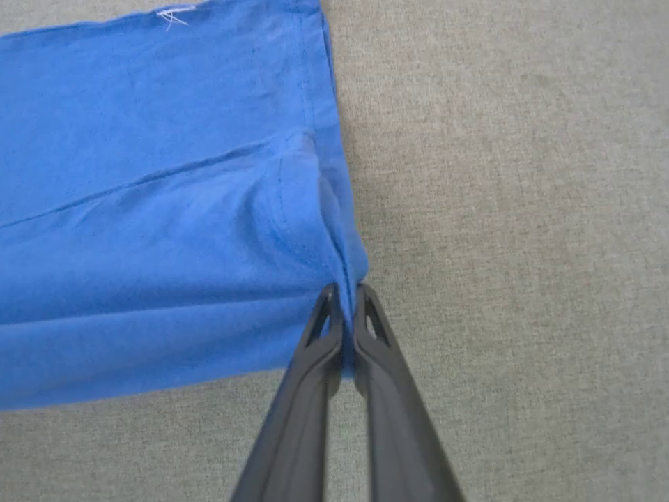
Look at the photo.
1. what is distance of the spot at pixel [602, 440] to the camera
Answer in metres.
Somewhere near 0.149 m.
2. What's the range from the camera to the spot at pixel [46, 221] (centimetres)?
I'd estimate 17.7 cm.
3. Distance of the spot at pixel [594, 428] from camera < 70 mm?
no
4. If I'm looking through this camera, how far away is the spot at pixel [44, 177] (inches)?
I'd estimate 7.2 in.
